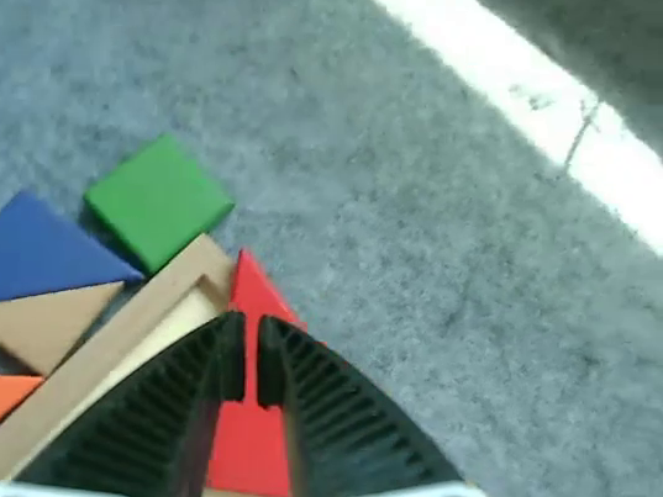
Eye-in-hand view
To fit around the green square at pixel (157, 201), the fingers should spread 34 millimeters.
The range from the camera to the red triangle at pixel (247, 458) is 158 millimeters.
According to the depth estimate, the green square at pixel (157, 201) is 178 millimeters from the camera.
